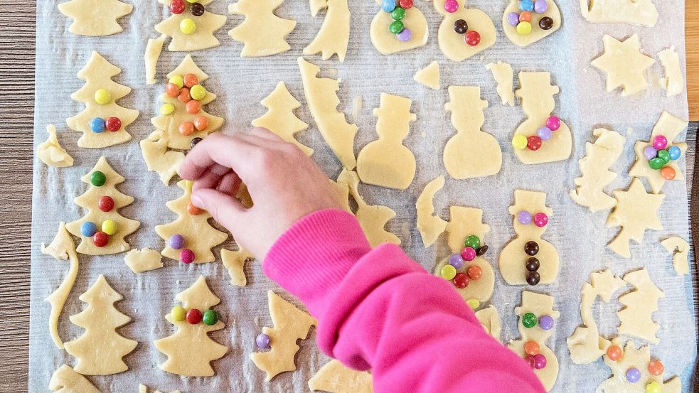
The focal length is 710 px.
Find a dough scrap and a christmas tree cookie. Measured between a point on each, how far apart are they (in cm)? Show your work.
Dough scrap: pixel (65, 286), depth ~ 58.8 cm
Christmas tree cookie: pixel (102, 213), depth ~ 59.7 cm
Gap in the image plane ~ 6.6 cm
Depth gap = 59.7 - 58.8 = 0.9 cm
Straight-line distance = sqrt(gap in the image plane**2 + depth gap**2) = sqrt(6.6**2 + 0.9**2) = 6.7 cm
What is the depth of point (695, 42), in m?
0.655
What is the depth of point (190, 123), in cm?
60.1
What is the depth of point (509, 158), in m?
0.639
